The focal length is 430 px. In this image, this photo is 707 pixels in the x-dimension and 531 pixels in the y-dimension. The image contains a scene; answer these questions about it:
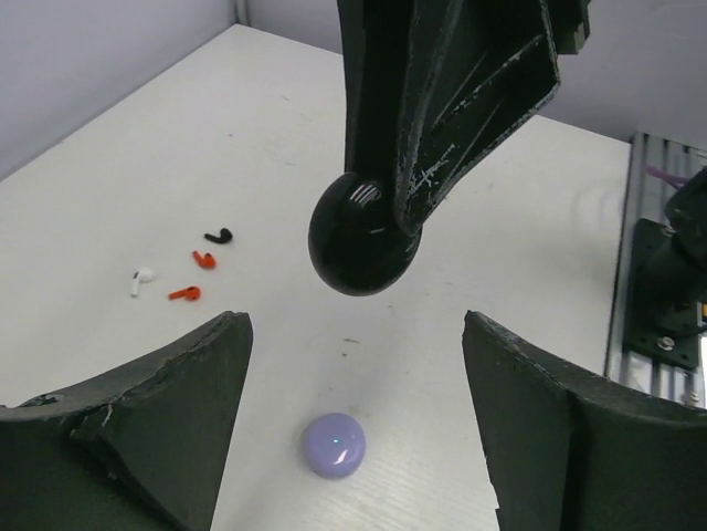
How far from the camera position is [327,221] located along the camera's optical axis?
14.9 centimetres

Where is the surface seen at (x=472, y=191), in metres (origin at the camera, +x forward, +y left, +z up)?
(0.558, -0.153, 0.100)

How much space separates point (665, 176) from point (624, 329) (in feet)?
0.94

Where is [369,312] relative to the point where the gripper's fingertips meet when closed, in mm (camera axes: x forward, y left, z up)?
(291, -16, -25)

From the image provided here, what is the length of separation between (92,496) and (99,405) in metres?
0.01

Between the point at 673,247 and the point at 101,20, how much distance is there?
747mm

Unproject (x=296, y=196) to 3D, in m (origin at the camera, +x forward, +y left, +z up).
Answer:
(0.533, 0.070, 0.090)

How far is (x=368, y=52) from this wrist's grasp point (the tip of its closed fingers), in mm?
93

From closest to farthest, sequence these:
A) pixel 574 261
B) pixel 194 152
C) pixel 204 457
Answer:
pixel 204 457, pixel 574 261, pixel 194 152

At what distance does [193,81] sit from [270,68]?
12.3 centimetres

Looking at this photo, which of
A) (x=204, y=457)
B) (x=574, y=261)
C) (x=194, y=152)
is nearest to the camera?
(x=204, y=457)

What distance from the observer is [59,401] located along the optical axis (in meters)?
0.07

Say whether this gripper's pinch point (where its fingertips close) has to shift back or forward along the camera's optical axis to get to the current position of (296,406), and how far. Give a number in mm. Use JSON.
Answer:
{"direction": "forward", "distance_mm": 229}

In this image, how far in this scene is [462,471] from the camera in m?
0.35

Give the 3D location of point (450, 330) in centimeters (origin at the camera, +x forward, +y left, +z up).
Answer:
(43.4, -9.6, -6.0)

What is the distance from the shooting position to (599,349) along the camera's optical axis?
17.06 inches

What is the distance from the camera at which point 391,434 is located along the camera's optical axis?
37.0 cm

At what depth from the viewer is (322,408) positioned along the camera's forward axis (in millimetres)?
380

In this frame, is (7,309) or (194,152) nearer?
(7,309)

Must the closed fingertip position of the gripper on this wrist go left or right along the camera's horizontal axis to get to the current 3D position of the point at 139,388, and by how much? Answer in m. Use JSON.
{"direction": "left", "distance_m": 0.041}

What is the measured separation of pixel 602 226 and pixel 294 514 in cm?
47.9

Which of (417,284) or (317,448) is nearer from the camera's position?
(317,448)

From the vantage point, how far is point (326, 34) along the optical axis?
77.5 cm

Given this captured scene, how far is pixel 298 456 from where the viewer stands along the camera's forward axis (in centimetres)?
35.4

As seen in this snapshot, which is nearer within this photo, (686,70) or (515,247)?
(515,247)

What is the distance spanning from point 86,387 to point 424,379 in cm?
34.9

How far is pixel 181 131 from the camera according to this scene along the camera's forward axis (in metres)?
0.59
